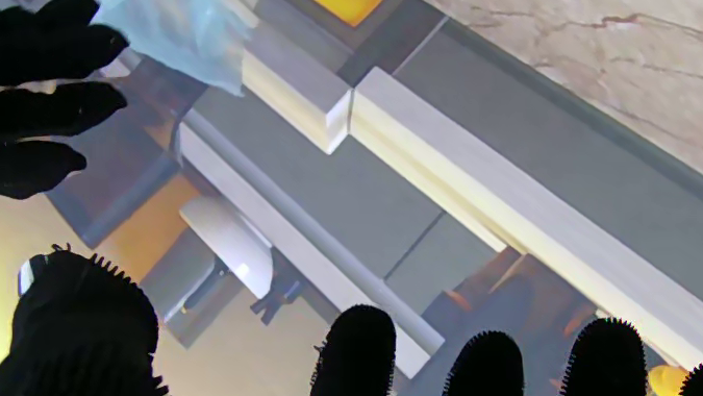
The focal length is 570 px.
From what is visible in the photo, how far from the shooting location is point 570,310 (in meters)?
0.433

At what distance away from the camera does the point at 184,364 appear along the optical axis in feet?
1.851

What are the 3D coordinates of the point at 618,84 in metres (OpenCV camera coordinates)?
(0.201, -0.085, 0.424)

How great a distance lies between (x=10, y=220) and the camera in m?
0.747

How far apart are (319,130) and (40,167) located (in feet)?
1.191

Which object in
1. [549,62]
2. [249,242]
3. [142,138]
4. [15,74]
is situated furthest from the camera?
[142,138]

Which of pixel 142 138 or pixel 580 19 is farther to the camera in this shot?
pixel 142 138

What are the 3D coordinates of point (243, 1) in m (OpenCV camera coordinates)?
(-0.079, -0.146, 0.476)

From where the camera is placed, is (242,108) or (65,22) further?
(242,108)

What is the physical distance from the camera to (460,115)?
1.783 feet

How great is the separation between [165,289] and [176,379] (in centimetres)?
9.7

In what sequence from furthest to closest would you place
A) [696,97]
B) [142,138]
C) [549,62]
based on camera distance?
[142,138], [549,62], [696,97]

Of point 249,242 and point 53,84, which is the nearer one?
point 53,84

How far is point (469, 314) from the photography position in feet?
1.528

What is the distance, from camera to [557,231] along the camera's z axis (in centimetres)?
46.4

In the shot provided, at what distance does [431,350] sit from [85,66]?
0.317 metres

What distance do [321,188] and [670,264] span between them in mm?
325

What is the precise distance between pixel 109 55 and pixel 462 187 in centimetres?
30.8

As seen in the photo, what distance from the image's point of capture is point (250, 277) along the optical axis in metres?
0.571

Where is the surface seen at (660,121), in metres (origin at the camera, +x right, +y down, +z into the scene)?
(0.233, -0.058, 0.417)

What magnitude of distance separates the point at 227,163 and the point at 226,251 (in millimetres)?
100

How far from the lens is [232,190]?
62.1 centimetres

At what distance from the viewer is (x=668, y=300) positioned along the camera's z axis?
0.407m
